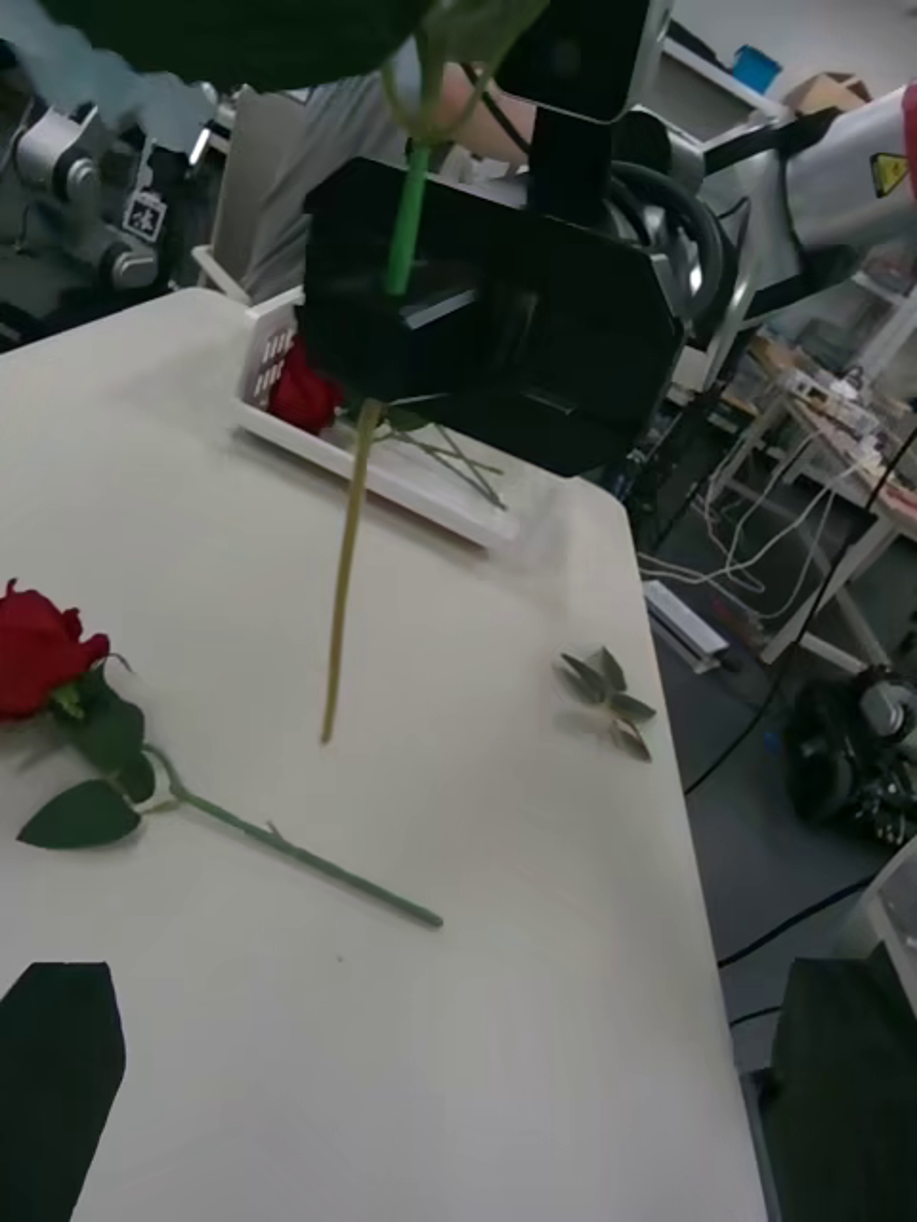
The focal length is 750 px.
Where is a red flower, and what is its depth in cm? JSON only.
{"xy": [300, 396], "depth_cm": 78.8}
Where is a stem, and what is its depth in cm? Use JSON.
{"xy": [180, 791], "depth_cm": 42.4}
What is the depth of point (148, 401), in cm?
76.4
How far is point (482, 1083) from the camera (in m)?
0.376
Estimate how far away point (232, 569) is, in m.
0.610
